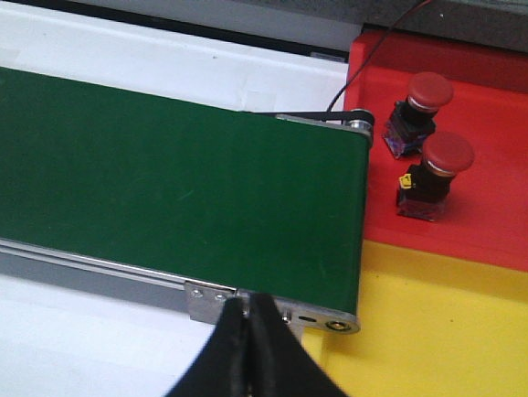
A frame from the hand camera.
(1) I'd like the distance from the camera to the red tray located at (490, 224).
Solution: Approximately 398 mm
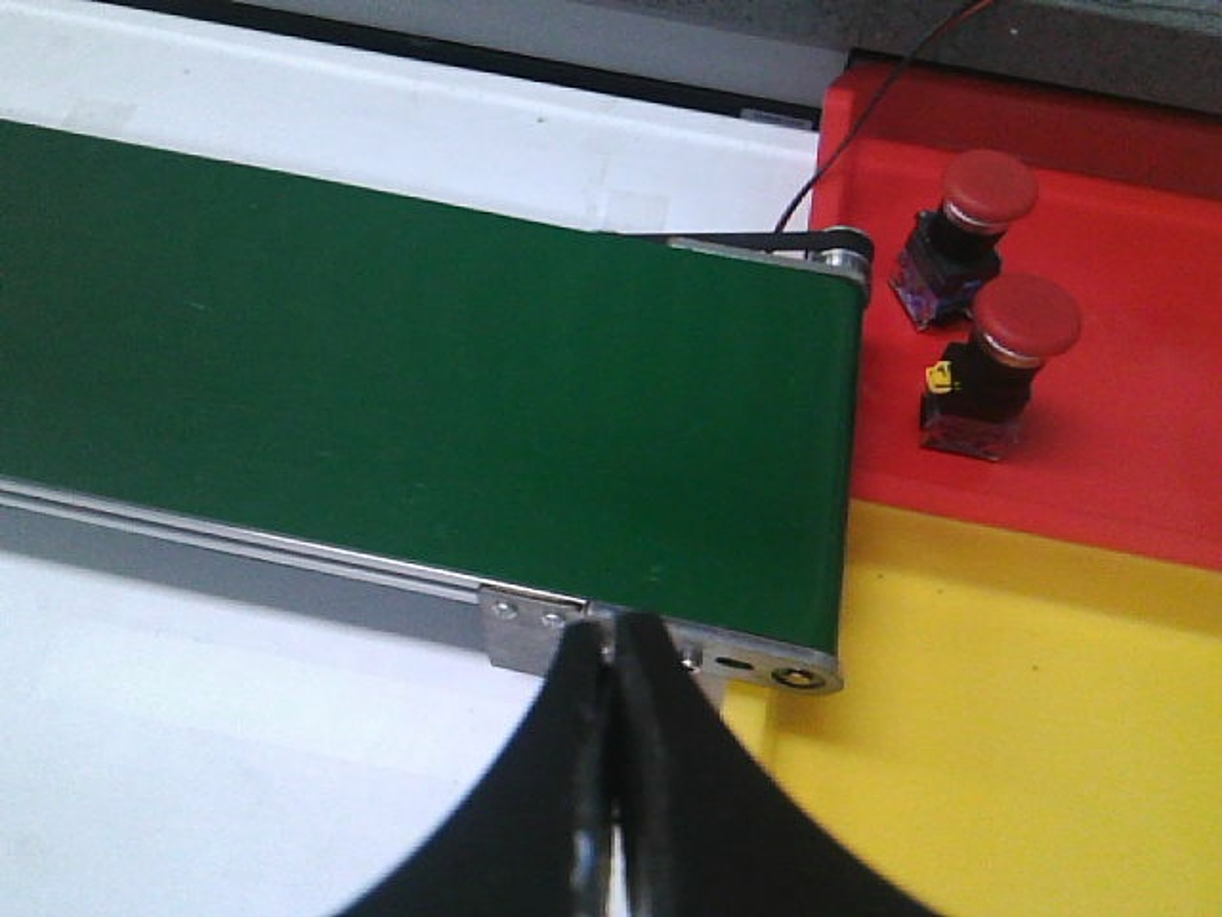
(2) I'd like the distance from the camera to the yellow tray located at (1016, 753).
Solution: Approximately 334 mm
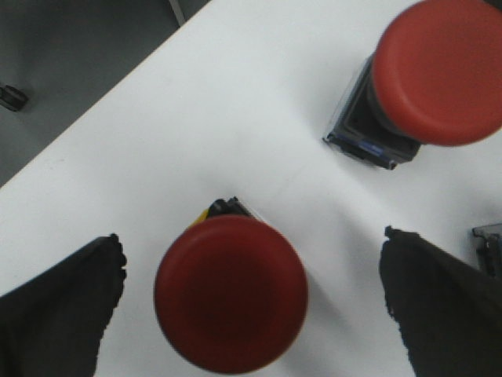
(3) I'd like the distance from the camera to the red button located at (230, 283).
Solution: Approximately 95 mm
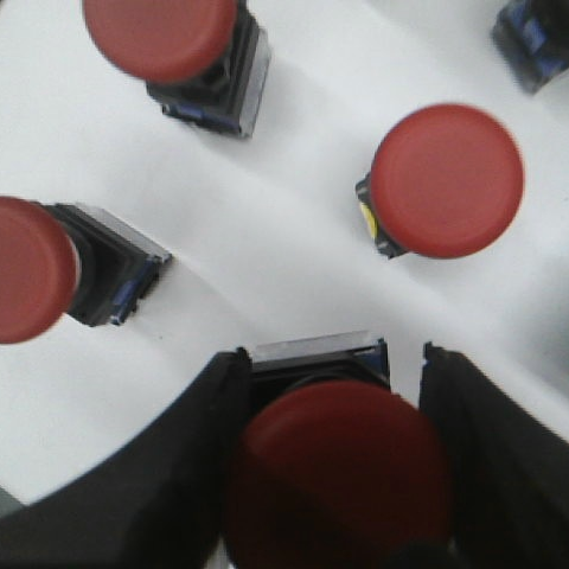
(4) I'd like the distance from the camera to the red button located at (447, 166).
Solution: Approximately 145 mm
